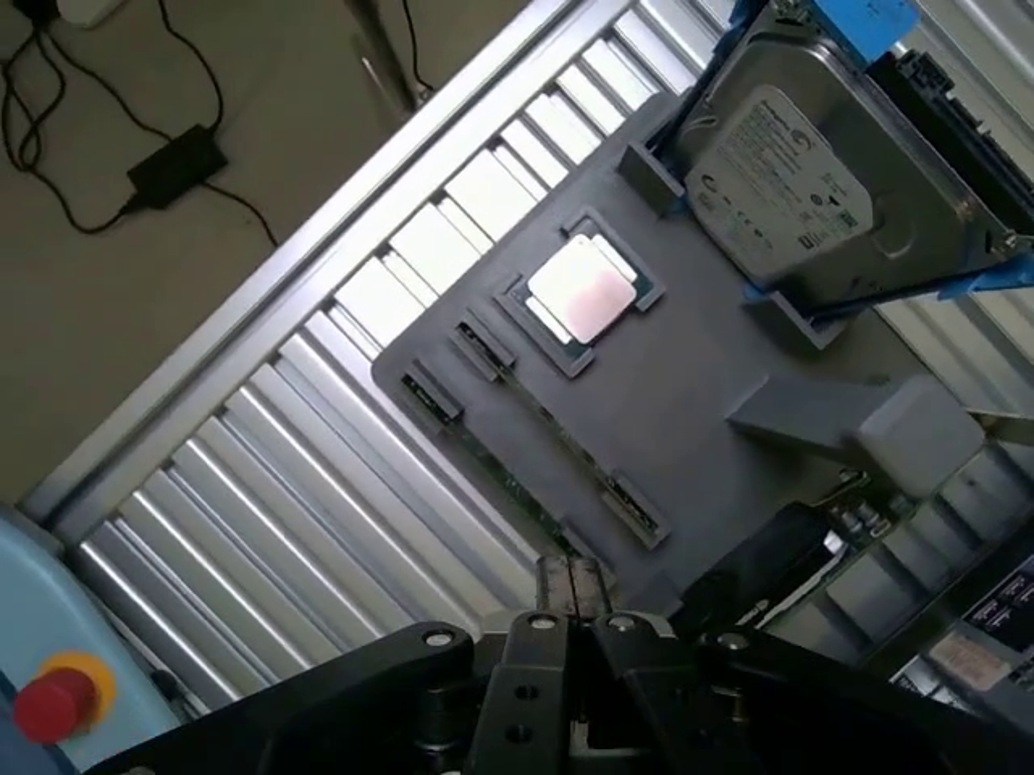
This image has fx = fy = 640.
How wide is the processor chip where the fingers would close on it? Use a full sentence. The span of the processor chip from edge to edge is 3.9 cm.
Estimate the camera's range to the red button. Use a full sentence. The distance from the camera to the red button comes out to 27.5 cm.
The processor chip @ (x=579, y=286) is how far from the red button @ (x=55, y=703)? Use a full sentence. The processor chip @ (x=579, y=286) lies at a distance from the red button @ (x=55, y=703) of about 29.9 cm.
